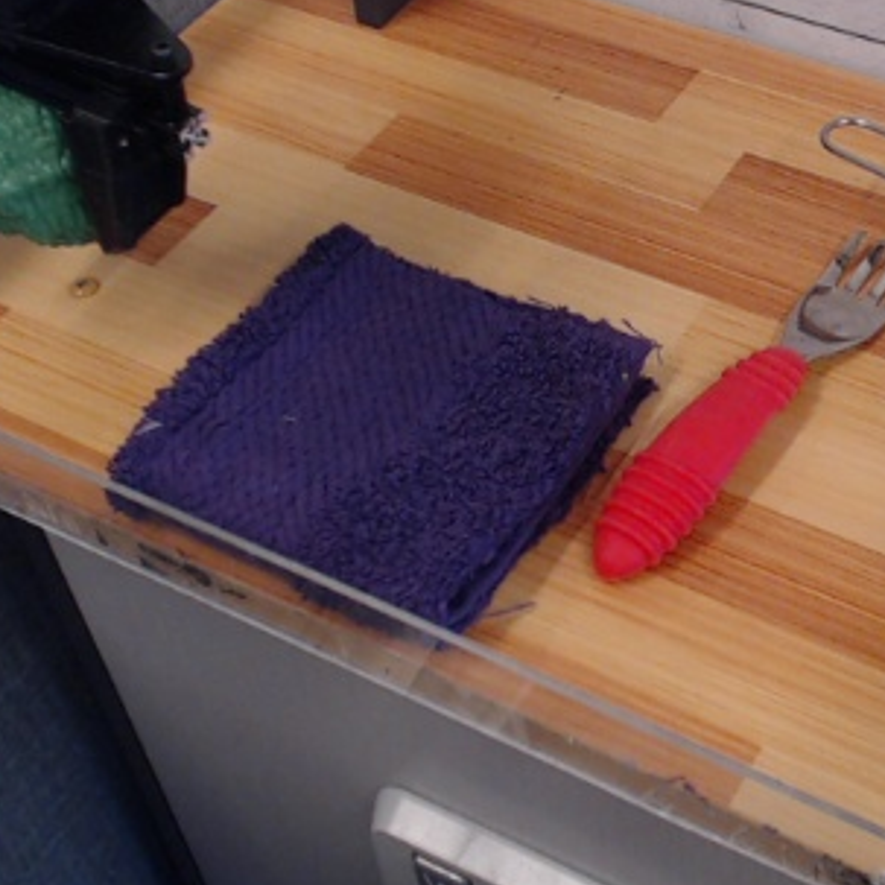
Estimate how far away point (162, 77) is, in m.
0.405
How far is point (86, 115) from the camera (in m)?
0.416
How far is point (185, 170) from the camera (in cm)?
45.4
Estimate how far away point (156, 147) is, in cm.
42.6
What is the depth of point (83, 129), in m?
0.417
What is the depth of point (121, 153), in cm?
42.0
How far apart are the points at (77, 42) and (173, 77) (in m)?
0.025
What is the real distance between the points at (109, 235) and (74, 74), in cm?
4.2
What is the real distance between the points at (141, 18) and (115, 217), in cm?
5.2
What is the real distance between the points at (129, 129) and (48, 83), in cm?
2.7
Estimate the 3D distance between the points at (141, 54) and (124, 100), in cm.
1.5
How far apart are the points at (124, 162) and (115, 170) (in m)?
0.003
